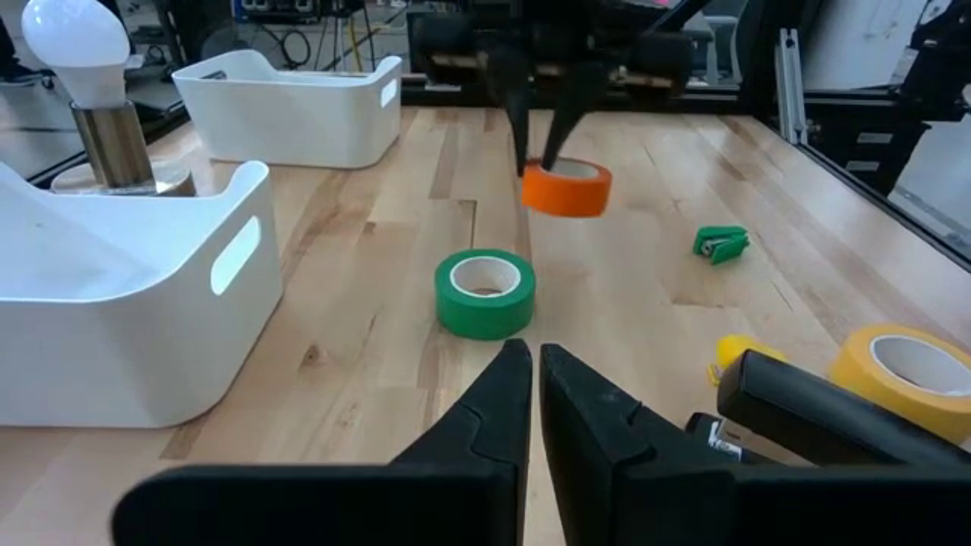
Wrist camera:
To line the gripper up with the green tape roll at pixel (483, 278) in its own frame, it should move 15 millimeters to the left and 53 millimeters down.
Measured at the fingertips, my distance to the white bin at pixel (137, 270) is 318 millimeters.
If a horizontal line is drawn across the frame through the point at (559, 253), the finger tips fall below it.
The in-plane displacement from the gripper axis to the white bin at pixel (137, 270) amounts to 240 millimeters to the left and 48 millimeters down.
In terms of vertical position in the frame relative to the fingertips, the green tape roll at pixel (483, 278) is further up.
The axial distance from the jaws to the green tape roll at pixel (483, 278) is 202 millimeters.
